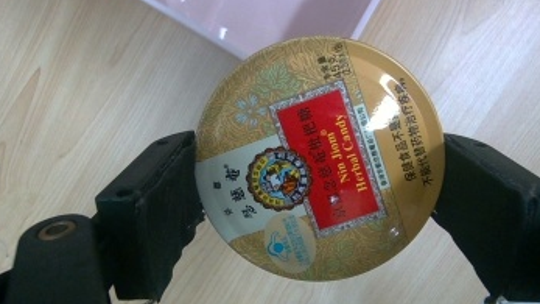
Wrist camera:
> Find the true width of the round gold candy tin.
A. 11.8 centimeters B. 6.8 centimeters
B
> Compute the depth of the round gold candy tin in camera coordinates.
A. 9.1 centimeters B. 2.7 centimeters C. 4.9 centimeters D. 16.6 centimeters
A
